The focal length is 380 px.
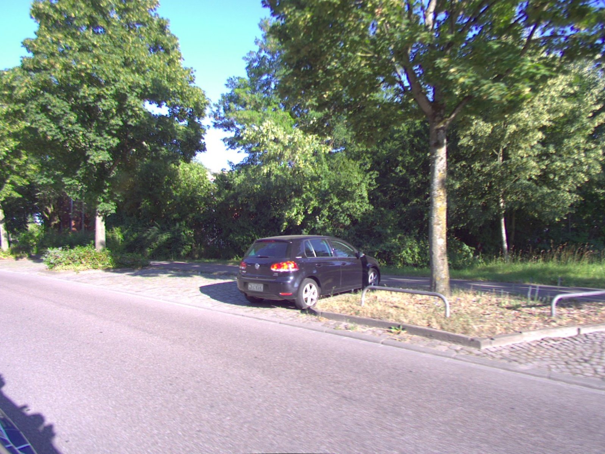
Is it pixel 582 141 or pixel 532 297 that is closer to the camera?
pixel 532 297

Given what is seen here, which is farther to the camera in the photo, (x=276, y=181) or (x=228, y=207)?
(x=228, y=207)

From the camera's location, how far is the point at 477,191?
1562 centimetres

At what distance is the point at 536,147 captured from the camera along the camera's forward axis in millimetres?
13105

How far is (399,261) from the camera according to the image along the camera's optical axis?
1443 centimetres

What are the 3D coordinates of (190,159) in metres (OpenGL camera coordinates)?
(-5.64, 3.32, -18.77)

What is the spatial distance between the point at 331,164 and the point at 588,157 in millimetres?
10501

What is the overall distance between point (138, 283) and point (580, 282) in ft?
43.4

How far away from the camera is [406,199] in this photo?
1608 cm

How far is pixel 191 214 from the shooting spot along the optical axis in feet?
75.9

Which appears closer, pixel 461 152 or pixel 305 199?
pixel 461 152

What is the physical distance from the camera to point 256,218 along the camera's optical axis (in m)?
19.4

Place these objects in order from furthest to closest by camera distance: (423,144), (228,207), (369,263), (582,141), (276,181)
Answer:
(228,207), (276,181), (423,144), (582,141), (369,263)

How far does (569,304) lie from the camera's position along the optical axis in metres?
7.00

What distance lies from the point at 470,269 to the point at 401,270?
2226mm

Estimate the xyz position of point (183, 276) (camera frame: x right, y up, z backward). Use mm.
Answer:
(-4734, -1922, -14890)

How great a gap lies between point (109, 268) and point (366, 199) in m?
11.8

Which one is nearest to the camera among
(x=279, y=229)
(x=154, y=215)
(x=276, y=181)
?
(x=276, y=181)

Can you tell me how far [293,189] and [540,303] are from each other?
37.8 ft

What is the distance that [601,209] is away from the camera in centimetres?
1508

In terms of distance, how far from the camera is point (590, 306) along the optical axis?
21.9 ft

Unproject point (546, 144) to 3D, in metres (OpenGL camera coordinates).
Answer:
(8.27, 2.71, -13.04)

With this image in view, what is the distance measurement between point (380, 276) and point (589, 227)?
419 inches
